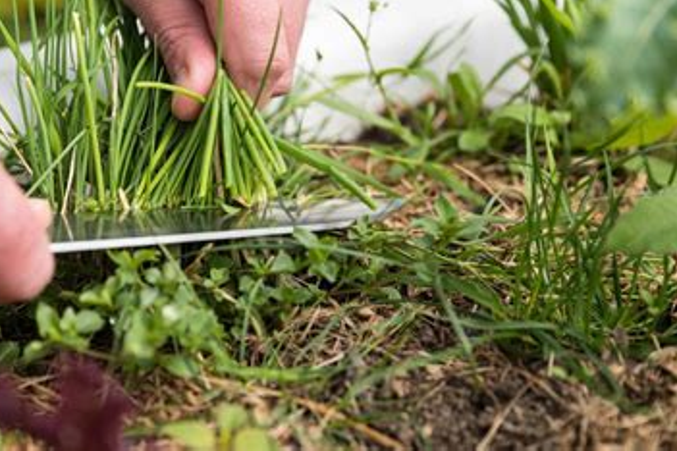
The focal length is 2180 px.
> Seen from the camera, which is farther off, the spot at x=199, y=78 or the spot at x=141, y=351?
The spot at x=199, y=78 sits farther back.
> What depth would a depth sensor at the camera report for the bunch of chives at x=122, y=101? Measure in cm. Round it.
It's about 88 centimeters away.
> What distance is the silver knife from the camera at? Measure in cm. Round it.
The silver knife sits about 83 centimeters away.
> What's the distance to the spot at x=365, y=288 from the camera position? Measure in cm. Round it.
Close to 83 centimeters.
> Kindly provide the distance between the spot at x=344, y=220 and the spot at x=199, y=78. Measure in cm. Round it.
Straight line: 8 centimeters.
